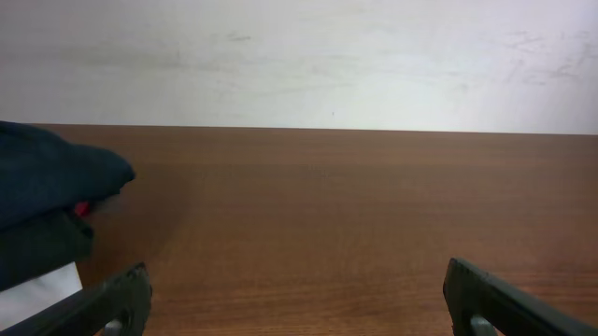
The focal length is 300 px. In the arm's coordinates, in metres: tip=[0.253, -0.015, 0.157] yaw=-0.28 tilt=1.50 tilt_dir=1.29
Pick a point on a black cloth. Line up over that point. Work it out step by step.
Black cloth: pixel (44, 243)
Where the gripper would land: below the image
Gap right in the image ~ -0.186 m
Gap up in the image ~ 0.101 m
Image right, in the arm's axes = (cos(yaw), sin(yaw)) = (cos(-0.28), sin(-0.28)) = (0.961, -0.276)
Image up, in the arm's axes = (-sin(yaw), cos(yaw)) = (0.276, 0.961)
Move = gap right * image right + gap up * image up = -0.186 * (0.961, -0.276) + 0.101 * (0.276, 0.961) = (-0.151, 0.148) m
Goal = tip + move = (0.253, -0.015) + (-0.151, 0.148) = (0.102, 0.133) m
Distance to move = sqrt((-0.151)**2 + 0.148**2) = 0.211 m
Lined up already (within 0.02 m)? 0.211 >= 0.02, so no
